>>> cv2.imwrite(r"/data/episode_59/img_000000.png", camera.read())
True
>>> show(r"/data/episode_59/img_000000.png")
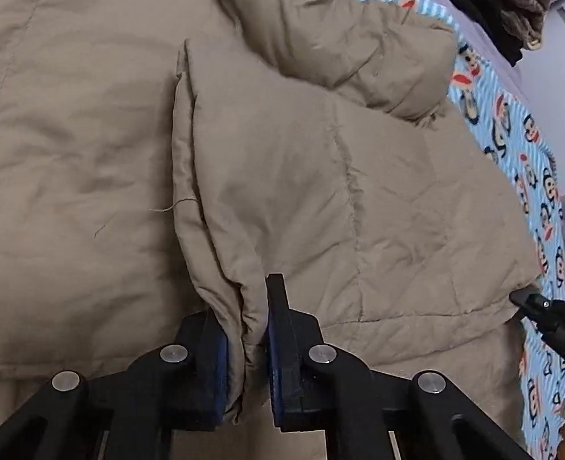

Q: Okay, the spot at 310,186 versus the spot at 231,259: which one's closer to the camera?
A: spot at 231,259
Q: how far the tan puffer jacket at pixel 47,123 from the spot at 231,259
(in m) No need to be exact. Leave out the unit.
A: 0.09
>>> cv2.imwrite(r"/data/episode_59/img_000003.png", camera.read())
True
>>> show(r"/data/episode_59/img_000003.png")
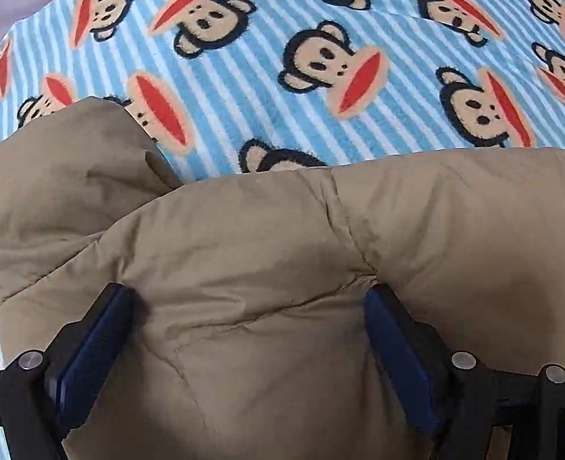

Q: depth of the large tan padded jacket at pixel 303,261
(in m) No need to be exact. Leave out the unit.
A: 0.12
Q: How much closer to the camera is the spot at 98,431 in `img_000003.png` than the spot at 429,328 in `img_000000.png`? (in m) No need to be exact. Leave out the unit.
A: 0.11
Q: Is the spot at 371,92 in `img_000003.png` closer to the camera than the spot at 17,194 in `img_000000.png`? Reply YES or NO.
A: NO.
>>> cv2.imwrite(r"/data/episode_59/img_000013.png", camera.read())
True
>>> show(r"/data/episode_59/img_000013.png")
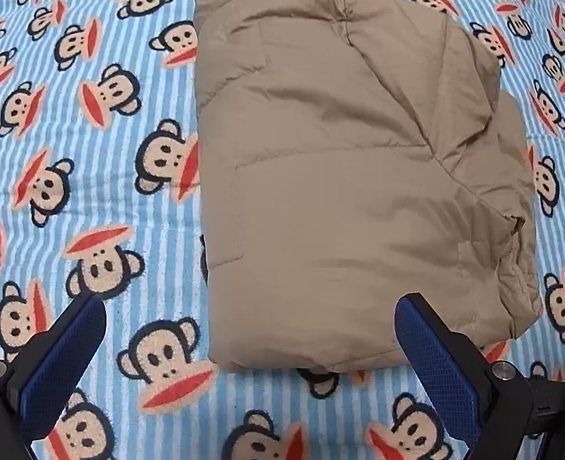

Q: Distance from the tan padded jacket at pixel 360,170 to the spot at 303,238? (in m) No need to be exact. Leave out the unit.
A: 0.05
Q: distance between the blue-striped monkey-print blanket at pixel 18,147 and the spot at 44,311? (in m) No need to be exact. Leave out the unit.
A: 0.19
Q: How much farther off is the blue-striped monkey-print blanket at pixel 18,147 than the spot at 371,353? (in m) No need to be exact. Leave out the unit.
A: 0.11
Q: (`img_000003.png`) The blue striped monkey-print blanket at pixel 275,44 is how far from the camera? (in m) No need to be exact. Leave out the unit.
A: 0.23
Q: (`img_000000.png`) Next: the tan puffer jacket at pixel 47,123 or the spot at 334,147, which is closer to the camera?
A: tan puffer jacket at pixel 47,123
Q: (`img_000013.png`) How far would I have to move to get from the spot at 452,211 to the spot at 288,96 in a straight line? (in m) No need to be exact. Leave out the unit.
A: 0.13
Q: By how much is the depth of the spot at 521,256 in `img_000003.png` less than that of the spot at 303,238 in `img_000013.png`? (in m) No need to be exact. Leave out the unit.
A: 0.09
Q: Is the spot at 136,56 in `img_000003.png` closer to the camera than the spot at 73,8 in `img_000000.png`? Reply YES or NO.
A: NO.
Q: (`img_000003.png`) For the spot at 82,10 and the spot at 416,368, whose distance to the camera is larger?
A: spot at 82,10
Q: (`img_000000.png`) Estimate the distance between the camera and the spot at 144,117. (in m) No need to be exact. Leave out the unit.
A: 0.13
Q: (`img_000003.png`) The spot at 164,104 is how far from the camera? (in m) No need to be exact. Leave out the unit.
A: 0.22
